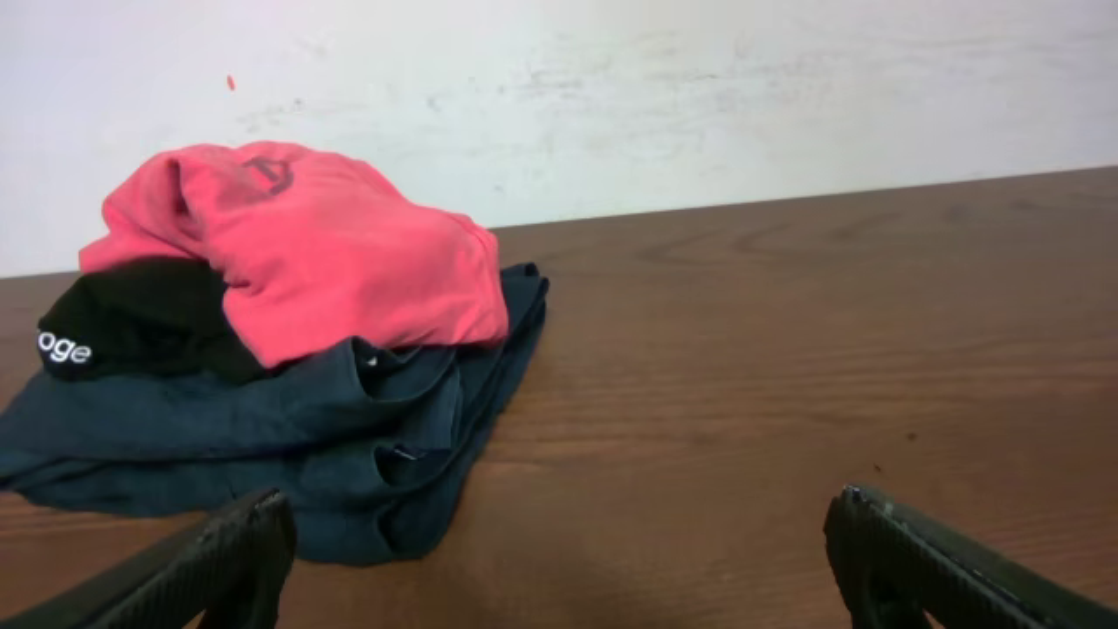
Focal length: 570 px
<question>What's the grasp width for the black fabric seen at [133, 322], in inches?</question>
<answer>Somewhere near 4 inches.</answer>
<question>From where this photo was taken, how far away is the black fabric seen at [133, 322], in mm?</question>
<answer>About 300 millimetres from the camera.</answer>
